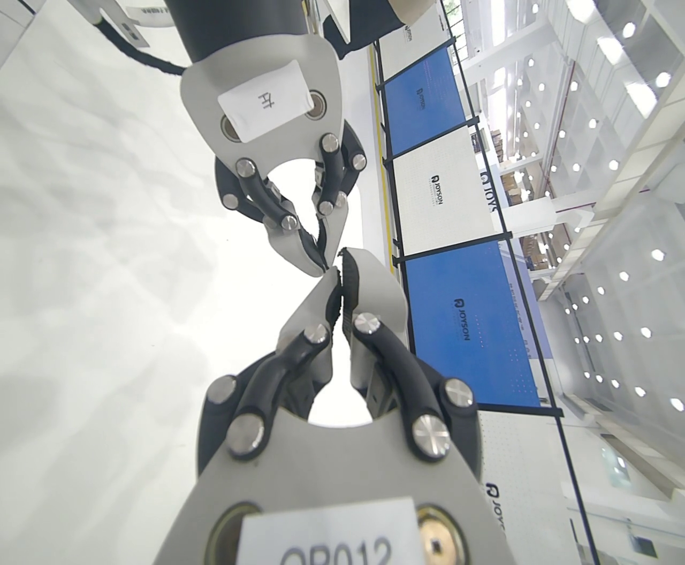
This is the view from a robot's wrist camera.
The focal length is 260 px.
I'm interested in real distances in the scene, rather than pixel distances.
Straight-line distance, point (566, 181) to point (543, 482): 5.78 metres.
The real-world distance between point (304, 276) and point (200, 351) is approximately 0.20 metres.
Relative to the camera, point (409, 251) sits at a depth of 2.58 metres.
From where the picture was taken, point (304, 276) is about 0.42 metres away.
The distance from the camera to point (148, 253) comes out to 0.23 metres.
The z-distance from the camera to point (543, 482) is 1.56 metres.
